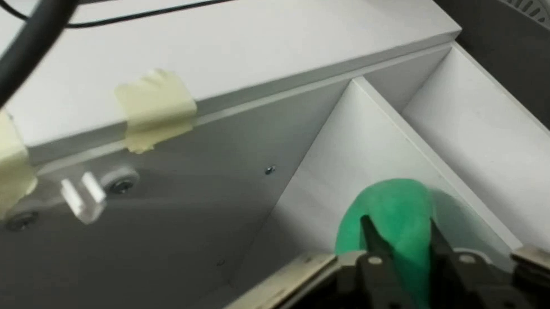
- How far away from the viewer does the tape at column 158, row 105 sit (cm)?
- 13.6 cm.
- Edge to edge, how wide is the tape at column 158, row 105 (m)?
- 0.023 m.
